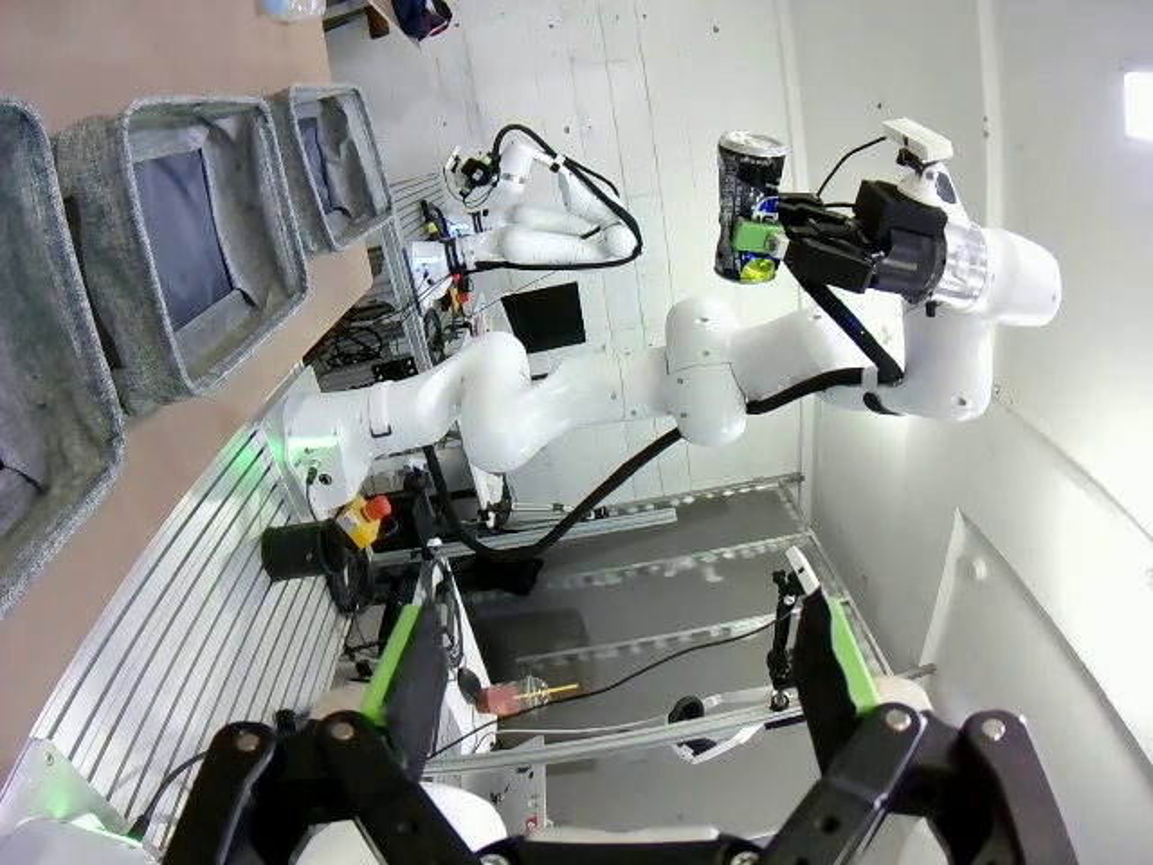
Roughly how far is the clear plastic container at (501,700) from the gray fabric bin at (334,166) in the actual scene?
roughly 47.2 in
